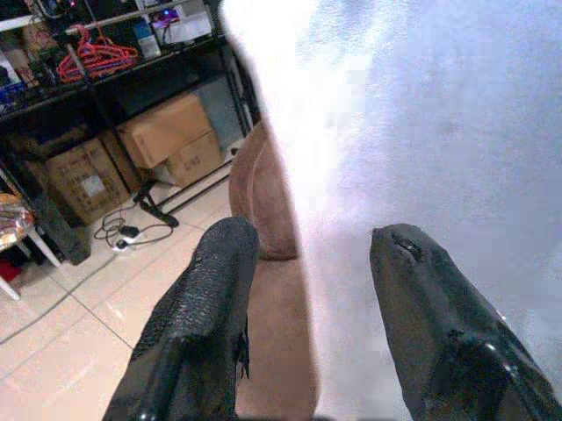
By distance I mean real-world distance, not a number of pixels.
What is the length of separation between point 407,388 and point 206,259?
0.163 ft

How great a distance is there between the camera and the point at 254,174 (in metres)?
0.72

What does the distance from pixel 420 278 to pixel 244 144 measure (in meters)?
0.71

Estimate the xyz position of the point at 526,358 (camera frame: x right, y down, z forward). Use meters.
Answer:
(0.044, 0.027, 0.064)

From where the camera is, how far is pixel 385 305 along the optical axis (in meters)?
0.09

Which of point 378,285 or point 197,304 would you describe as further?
point 378,285

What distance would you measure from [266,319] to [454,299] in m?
0.59

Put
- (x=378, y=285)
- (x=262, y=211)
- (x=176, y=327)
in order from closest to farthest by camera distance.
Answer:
(x=176, y=327)
(x=378, y=285)
(x=262, y=211)

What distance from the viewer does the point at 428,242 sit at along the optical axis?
8.0 centimetres

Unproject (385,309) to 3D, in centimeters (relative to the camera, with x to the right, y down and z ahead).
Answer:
(2.5, 2.4, 8.7)

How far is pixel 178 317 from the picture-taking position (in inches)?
2.38

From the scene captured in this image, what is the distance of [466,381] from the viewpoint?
0.06 m

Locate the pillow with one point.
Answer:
(439, 132)

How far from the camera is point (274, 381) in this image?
0.53 meters

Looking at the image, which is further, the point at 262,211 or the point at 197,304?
the point at 262,211

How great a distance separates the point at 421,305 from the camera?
68 millimetres

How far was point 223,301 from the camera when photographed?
0.211 ft
